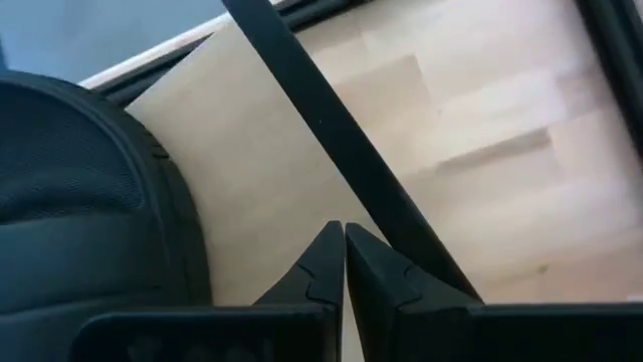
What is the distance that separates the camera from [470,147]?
25.1 cm

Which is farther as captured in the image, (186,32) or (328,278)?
(186,32)

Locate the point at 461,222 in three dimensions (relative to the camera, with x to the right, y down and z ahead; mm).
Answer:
(110, 33, 253)

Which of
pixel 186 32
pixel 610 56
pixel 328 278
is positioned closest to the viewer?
pixel 328 278

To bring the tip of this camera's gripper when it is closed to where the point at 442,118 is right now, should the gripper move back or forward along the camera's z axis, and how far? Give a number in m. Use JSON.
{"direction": "forward", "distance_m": 0.145}

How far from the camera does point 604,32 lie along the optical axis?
22.8 centimetres

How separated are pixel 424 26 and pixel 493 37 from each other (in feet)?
0.173

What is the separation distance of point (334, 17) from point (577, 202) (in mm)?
233

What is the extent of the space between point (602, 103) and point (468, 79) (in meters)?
0.093

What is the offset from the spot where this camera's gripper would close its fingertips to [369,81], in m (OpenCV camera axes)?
(0.029, -0.097, 0.153)

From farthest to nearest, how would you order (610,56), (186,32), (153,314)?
(186,32) → (610,56) → (153,314)

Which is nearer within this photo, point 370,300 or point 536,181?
point 370,300

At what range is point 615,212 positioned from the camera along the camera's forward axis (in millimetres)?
236

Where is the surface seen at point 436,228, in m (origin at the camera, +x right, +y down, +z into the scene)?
(0.091, 0.038, 0.256)

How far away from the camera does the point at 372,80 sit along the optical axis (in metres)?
0.262

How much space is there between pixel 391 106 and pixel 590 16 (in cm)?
15.2

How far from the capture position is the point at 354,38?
0.263m

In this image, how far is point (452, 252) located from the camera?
0.254m

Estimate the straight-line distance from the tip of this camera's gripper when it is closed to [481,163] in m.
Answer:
0.183

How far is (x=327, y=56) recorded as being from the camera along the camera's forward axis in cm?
26.8

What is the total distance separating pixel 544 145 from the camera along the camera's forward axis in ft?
0.792

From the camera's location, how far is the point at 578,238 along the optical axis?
240 millimetres

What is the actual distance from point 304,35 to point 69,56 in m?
0.222

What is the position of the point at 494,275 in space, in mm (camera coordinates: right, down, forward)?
(134, 73, 248)

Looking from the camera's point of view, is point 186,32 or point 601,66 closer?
point 601,66

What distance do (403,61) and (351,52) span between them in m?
0.042

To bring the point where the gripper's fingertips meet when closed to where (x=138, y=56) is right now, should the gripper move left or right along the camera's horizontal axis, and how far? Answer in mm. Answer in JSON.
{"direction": "left", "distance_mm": 172}
